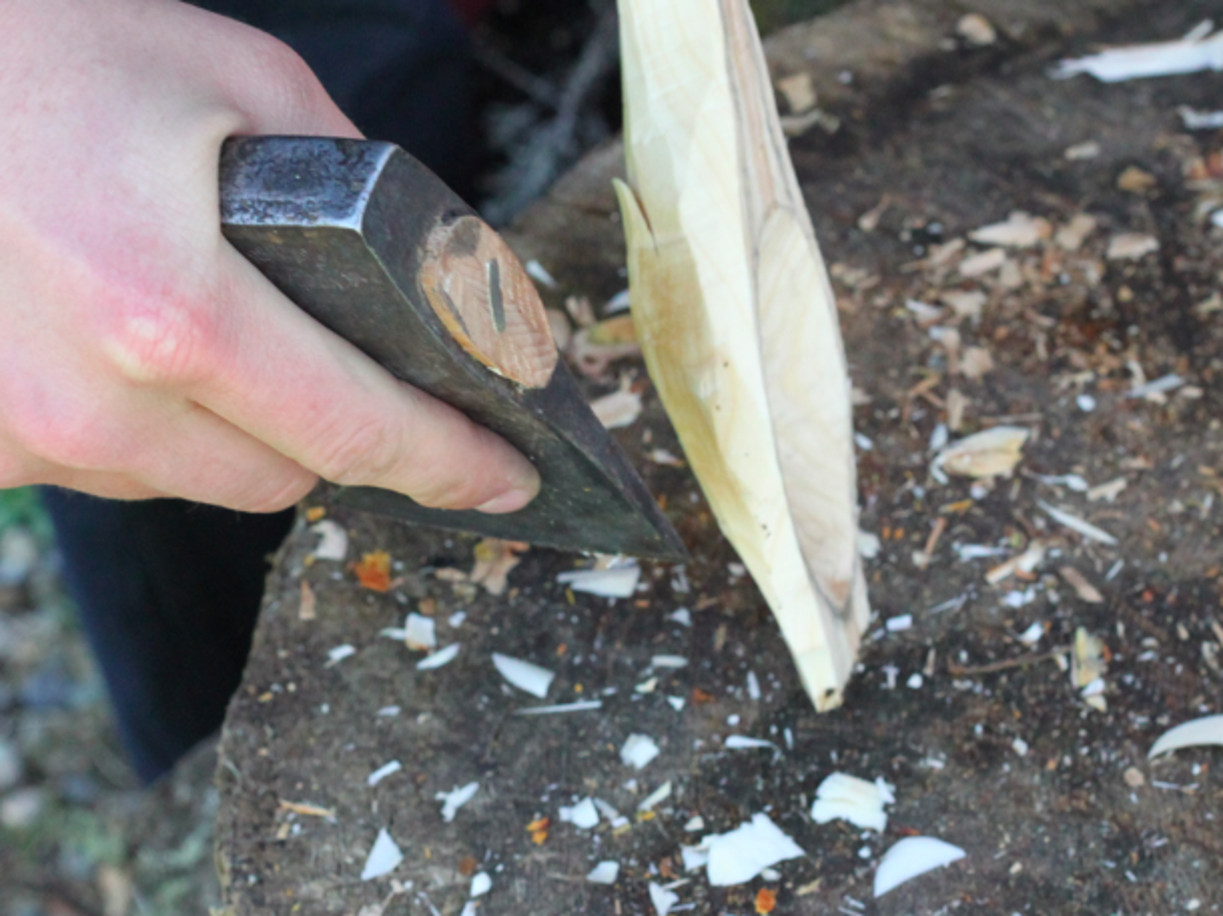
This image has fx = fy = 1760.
Is the white wood shaving at 1165,55 less than 100 cm out from the lens? Answer yes or no.
Answer:
Yes.
Please report the distance between the lens and the axe bit at 438,325. Answer in centimetres.
Answer:
Approximately 35.5 cm.
Say the depth of the spot at pixel 530,359. Answer in centimetres.
Answer:
Approximately 37.7 cm.
Along the viewing direction, how far away is the spot at pixel 630,712, in centimetres?
Answer:
Approximately 44.5 cm.
